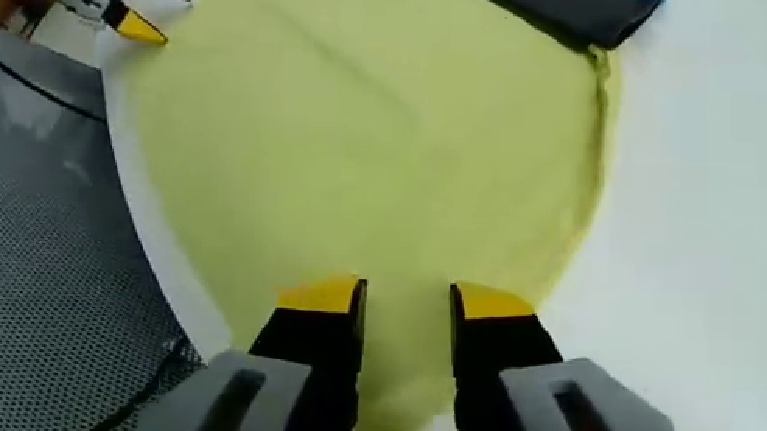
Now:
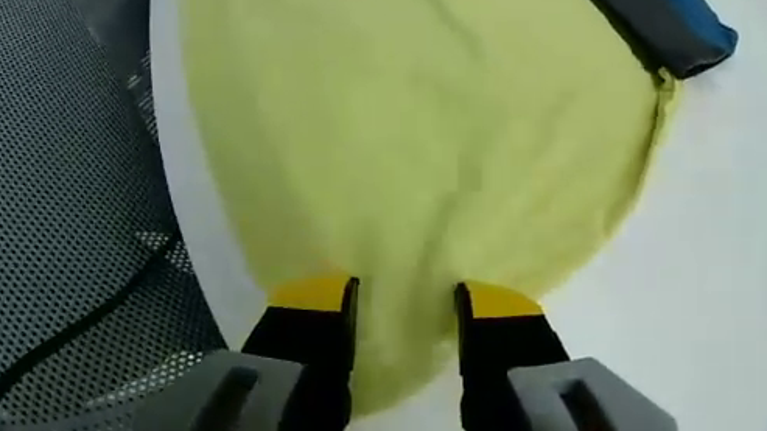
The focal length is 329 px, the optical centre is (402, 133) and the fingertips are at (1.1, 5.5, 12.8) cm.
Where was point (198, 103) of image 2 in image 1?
[172, 216]
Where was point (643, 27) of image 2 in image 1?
[560, 12]
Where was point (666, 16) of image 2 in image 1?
out of view
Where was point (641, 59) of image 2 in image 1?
[569, 45]
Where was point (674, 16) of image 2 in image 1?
out of view
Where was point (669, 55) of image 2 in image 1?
[595, 29]
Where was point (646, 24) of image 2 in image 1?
[562, 7]
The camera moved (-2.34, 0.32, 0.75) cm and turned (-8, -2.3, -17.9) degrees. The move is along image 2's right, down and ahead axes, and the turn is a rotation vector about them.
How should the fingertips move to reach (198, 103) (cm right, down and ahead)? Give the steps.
In image 1: (172, 216)
Lens distortion: too large to triangulate
Estimated depth ≈ 14.5 cm
Right of the camera ≈ -10.5 cm
Down from the camera ≈ -1.5 cm
Offset = (right, down, depth) − fingertips = (-10.5, -1.5, 14.5) − (1.1, 5.5, 12.8) = (-11.6, -7.0, 1.7) cm
Would the fingertips close on that exact spot? no
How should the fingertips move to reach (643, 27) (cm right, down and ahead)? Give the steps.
In image 1: (560, 12)
Lens distortion: too large to triangulate
Estimated depth ≈ 16.7 cm
Right of the camera ≈ 16.0 cm
Down from the camera ≈ -7.0 cm
Offset = (right, down, depth) − fingertips = (16.0, -7.0, 16.7) − (1.1, 5.5, 12.8) = (14.9, -12.5, 3.9) cm
Would the fingertips close on that exact spot? no
